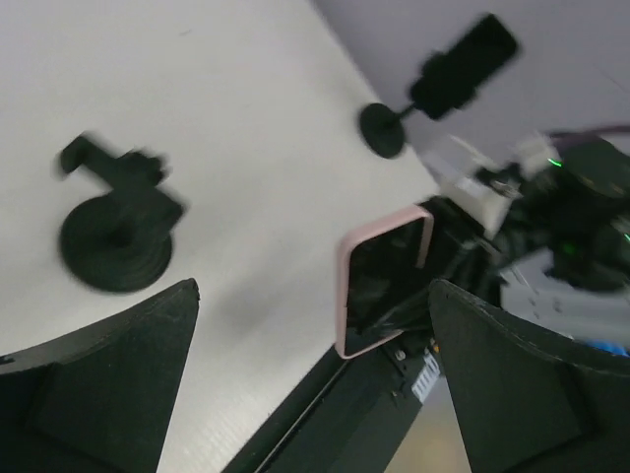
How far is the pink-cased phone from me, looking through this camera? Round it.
The camera is 10in from the pink-cased phone.
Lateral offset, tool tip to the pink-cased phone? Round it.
Roughly 1in right for the pink-cased phone.
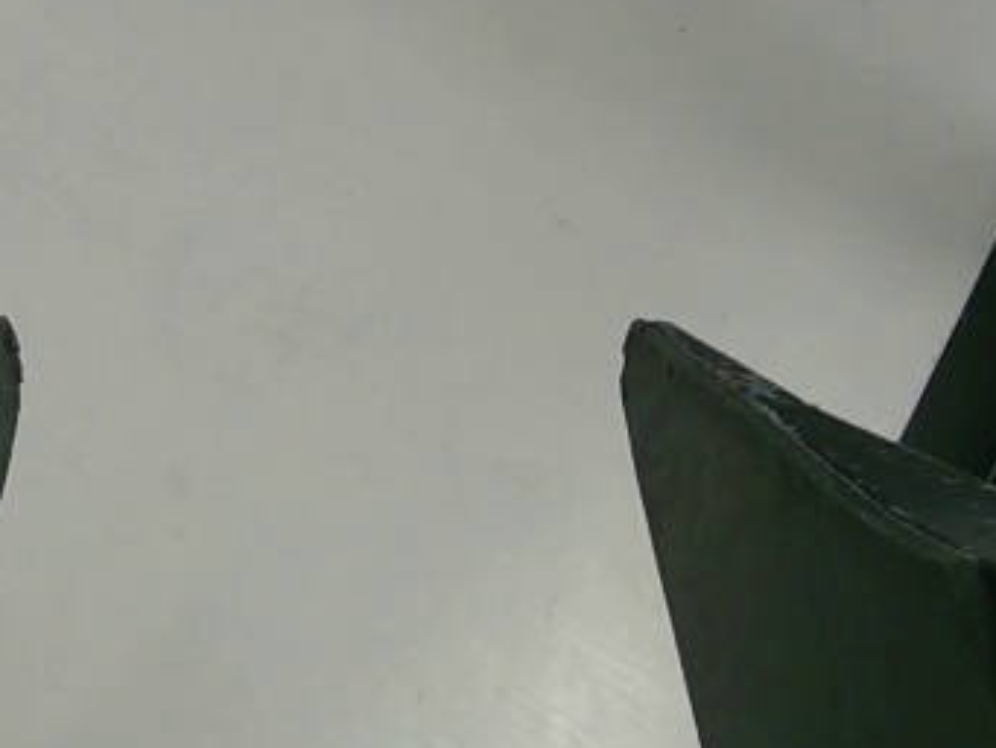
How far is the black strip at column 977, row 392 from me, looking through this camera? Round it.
The camera is 19in from the black strip.
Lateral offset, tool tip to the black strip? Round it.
Roughly 11in right for the black strip.
